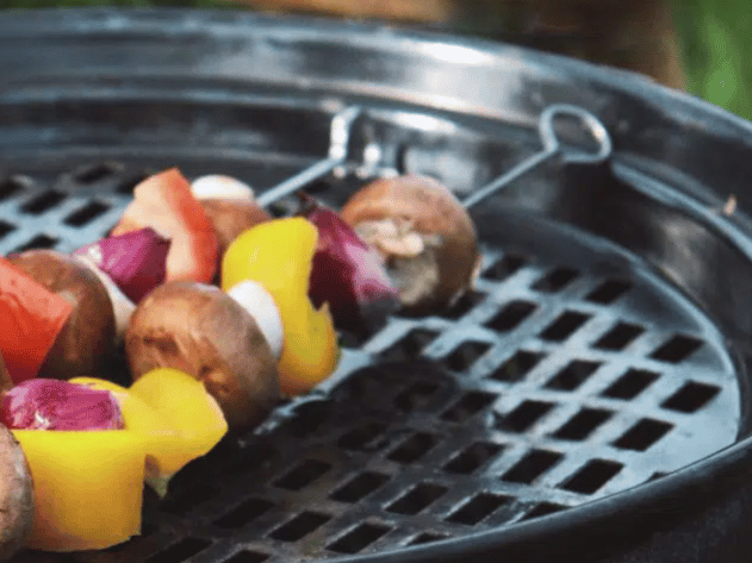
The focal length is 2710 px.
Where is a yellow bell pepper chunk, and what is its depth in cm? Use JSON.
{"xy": [290, 293], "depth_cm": 87.0}
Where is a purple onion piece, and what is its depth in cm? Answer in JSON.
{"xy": [349, 276], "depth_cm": 88.2}
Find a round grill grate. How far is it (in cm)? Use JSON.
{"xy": [268, 494], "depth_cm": 82.0}
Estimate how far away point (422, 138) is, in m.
1.021
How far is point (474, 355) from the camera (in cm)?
90.8
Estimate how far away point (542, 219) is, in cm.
98.8
